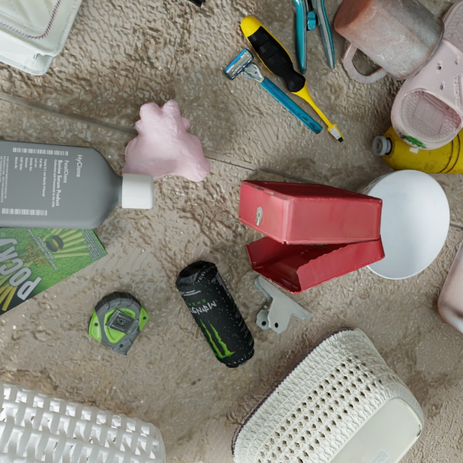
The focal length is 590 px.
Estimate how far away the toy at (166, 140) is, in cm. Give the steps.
Edges: (123, 168), (210, 168)
True size ≈ 9.6 cm
Apparent size = 210 − 123 = 87 px
Distance = focal length × true size ÷ apparent size = 590 × 9.6 ÷ 87 = 65.1 cm
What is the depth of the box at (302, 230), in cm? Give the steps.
Edges: (238, 216), (381, 216)
True size ≈ 16.8 cm
Apparent size = 381 − 238 = 143 px
Distance = focal length × true size ÷ apparent size = 590 × 16.8 ÷ 143 = 69.3 cm
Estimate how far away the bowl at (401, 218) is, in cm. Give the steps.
Edges: (406, 170), (406, 278)
True size ≈ 14.5 cm
Apparent size = 278 − 170 = 108 px
Distance = focal length × true size ÷ apparent size = 590 × 14.5 ÷ 108 = 79.2 cm
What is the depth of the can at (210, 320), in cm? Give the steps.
Edges: (189, 264), (242, 364)
True size ≈ 13.9 cm
Apparent size = √((242 − 189)² + (364 − 264)²) = 113 px
Distance = focal length × true size ÷ apparent size = 590 × 13.9 ÷ 113 = 72.6 cm
